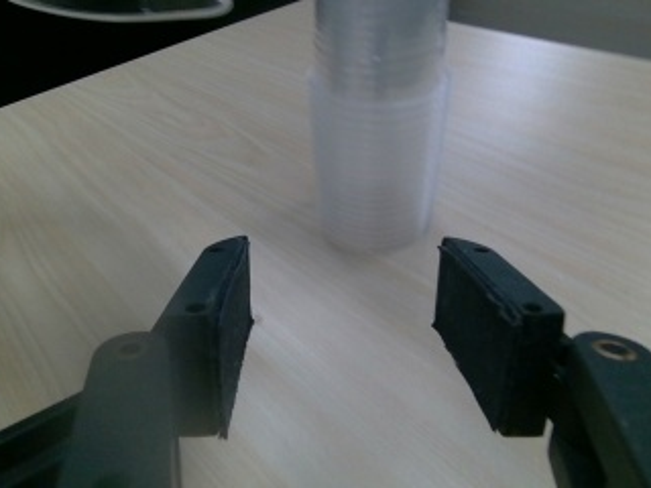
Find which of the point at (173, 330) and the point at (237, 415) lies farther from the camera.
point at (237, 415)

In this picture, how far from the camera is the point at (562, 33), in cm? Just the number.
140.0

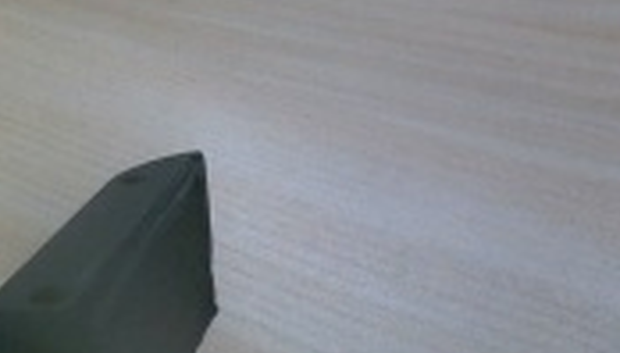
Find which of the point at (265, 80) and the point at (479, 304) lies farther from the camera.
point at (265, 80)

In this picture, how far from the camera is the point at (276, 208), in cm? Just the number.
16.0

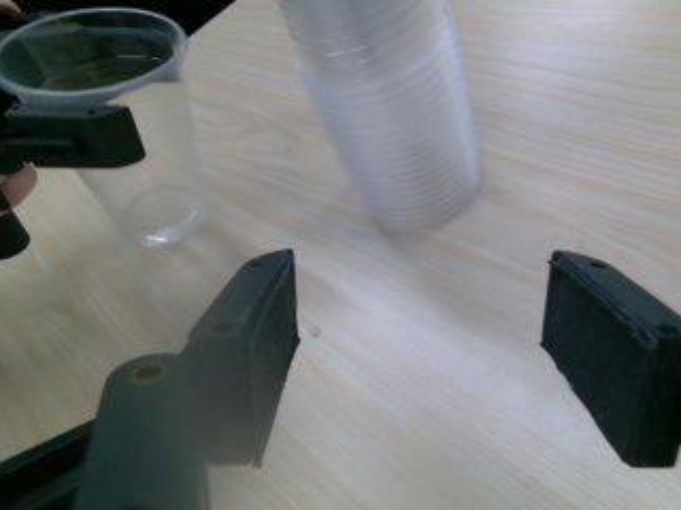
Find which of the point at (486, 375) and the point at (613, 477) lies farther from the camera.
point at (486, 375)

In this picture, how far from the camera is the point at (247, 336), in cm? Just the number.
7.2

